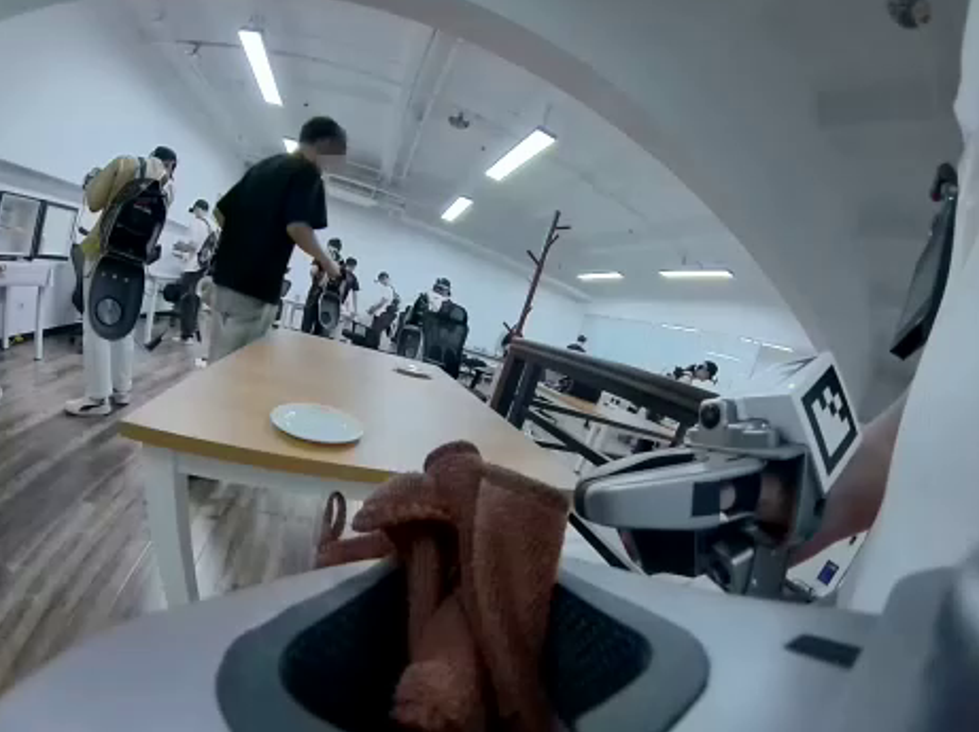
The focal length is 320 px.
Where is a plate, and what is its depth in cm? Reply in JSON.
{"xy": [325, 425], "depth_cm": 48.1}
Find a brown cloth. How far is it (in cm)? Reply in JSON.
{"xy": [472, 531], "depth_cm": 8.3}
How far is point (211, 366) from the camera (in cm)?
56.7
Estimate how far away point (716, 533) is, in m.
0.168
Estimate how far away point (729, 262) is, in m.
3.364
